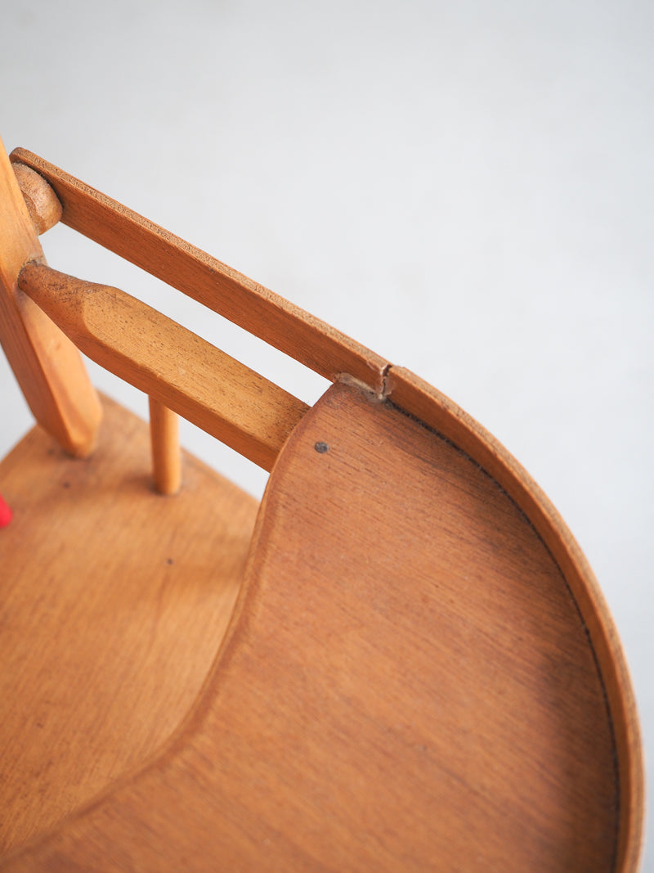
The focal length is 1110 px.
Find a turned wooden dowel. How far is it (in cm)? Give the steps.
Pixel: (165, 447)
Edge pixels: (157, 400), (169, 493)
Size in the image = sqrt((169 - 157)^2 + (493 - 400)^2) = 94 px
Real size: about 5.5 cm
Depth = focal length * real size / size in the image = 1110 * 5.5 / 94 = 64.9 cm
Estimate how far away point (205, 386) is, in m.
0.52
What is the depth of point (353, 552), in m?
0.49
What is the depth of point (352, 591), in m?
0.48
